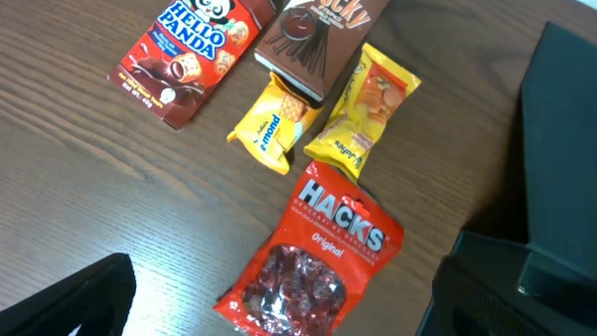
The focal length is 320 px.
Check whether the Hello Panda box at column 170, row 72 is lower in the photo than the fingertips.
no
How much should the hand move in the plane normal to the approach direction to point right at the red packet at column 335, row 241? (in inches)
right: 1.8 inches / down: 4.5 inches
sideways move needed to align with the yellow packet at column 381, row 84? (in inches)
right: 3.6 inches
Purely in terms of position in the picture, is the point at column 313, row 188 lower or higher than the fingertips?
higher
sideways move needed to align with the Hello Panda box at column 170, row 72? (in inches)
left: 3.6 inches
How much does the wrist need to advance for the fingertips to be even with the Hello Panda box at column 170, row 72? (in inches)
7.8 inches
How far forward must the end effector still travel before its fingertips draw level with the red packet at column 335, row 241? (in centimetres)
14.8 centimetres
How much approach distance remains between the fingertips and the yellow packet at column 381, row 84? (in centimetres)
21.8 centimetres
